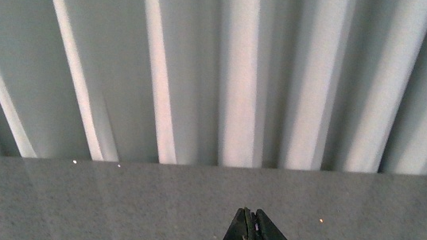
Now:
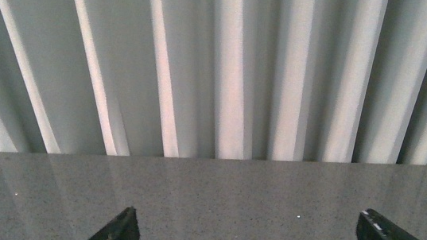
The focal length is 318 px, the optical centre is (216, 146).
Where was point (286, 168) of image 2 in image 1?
[303, 180]
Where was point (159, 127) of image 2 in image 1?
[153, 129]
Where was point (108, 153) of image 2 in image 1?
[93, 158]
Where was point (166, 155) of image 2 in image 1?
[162, 161]
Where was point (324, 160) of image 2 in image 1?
[346, 169]
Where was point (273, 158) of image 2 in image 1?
[288, 167]
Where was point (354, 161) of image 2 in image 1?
[381, 171]
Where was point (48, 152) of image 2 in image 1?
[22, 155]
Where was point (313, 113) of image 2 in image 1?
[336, 115]
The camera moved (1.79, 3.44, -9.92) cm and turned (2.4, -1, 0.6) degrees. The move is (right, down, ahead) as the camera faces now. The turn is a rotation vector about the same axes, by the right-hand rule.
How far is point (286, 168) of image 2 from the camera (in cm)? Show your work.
In image 1: (303, 180)
Lens distortion: small
With the camera's turn undone = (303, 180) rotated by (-2.4, 1, -0.6) degrees = (310, 193)
Parallax in y = 193 - 168 = 25 px
Pixels from centre = 193 - 146 = 47 px
Depth = (focal length * move down - pixels from centre * move ahead) / parallax = (318 * 3.44 - 47 * (-9.92)) / 25 = (1093.92 - (-466.24)) / 25 = 1560.16 / 25 = 62.4 cm
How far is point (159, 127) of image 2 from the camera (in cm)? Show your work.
In image 1: (153, 129)
Lens distortion: small
With the camera's turn undone = (153, 129) rotated by (-2.4, 1, -0.6) degrees = (159, 143)
Parallax in y = 143 - 127 = 16 px
Pixels from centre = 143 - 146 = -3 px
Depth = (focal length * move down - pixels from centre * move ahead) / parallax = (318 * 3.44 - (-3) * (-9.92)) / 16 = (1093.92 - 29.76) / 16 = 1064.16 / 16 = 66.5 cm
